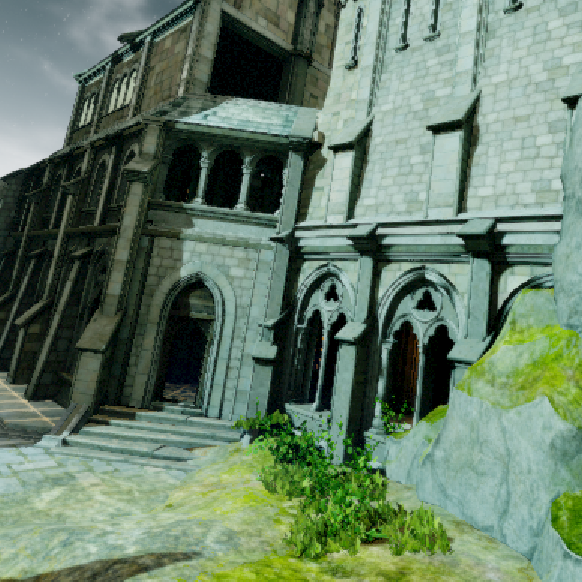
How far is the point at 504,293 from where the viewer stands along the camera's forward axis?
9.58 m

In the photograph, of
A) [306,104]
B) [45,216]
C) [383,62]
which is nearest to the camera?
[383,62]

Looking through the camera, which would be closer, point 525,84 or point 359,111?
point 525,84

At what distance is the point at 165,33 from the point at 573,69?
1630cm

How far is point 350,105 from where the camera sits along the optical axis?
14.2m

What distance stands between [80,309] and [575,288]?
1467 cm

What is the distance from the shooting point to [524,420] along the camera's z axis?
7015 millimetres

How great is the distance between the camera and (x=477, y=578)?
6258 mm

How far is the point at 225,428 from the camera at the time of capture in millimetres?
14304

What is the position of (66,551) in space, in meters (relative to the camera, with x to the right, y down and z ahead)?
(-2.80, 3.25, 7.18)

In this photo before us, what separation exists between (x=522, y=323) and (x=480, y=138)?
14.8 ft

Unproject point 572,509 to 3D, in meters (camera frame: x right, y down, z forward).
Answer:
(3.65, 2.77, 6.23)

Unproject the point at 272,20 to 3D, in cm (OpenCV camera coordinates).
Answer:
(-77, -1121, 1868)

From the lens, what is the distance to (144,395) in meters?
14.9

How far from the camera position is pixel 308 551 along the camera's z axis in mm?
7095

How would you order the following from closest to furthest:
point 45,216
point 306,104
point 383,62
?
1. point 383,62
2. point 306,104
3. point 45,216

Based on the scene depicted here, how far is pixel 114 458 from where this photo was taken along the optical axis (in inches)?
500

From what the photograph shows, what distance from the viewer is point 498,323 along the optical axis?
9654mm

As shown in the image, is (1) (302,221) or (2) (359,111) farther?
(1) (302,221)

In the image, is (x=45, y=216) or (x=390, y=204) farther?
(x=45, y=216)

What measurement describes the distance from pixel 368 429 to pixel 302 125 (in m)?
9.39

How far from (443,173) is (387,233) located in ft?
6.65

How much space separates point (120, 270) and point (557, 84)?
12.6 metres
